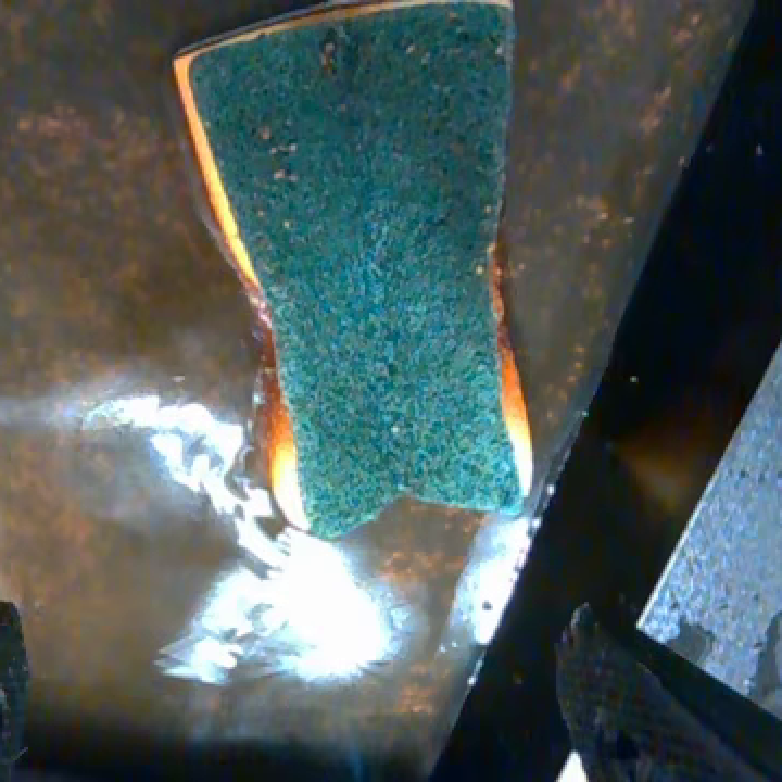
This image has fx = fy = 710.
**Question:** Is the teal-and-yellow sponge at pixel (376, 261) positioned to the left or right of the gripper in this frame?
**Answer:** Right.

**Question:** Forward gap along the approach axis between gripper tips and the teal-and-yellow sponge at pixel (376, 261)?
**Answer:** 4.3 centimetres.

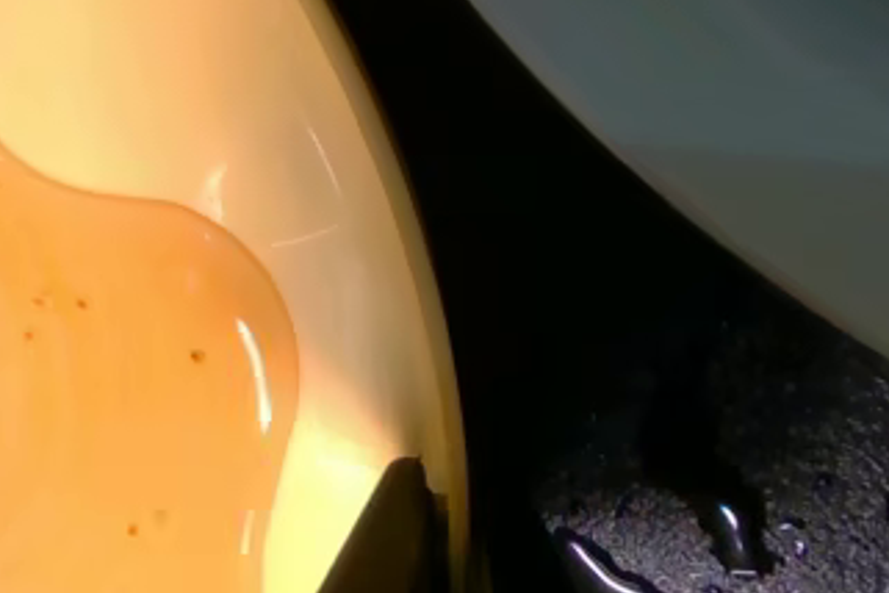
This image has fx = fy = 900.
**Question:** Is the thin brownish puddle at pixel (92, 378) positioned to the left or right of the gripper in this frame?
**Answer:** Left.

**Question:** Forward gap along the approach axis between gripper tips and the thin brownish puddle at pixel (92, 378)?
**Answer:** 1.0 centimetres.

